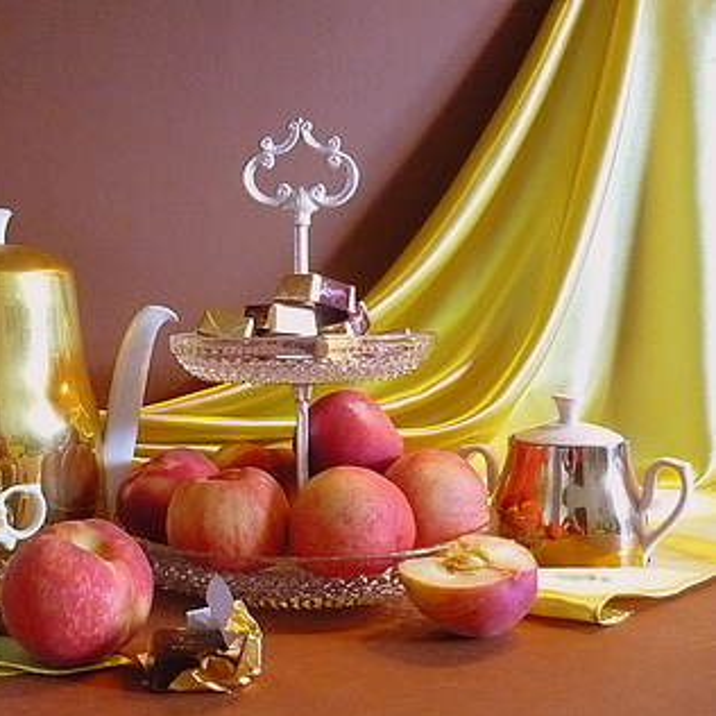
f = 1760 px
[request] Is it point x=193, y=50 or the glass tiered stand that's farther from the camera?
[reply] point x=193, y=50
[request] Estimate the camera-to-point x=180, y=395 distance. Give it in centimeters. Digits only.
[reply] 119.9
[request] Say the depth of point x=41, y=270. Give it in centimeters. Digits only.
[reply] 99.7
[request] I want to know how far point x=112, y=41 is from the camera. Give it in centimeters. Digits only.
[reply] 115.5
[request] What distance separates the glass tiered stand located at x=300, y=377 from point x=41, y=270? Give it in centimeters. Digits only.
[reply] 18.0
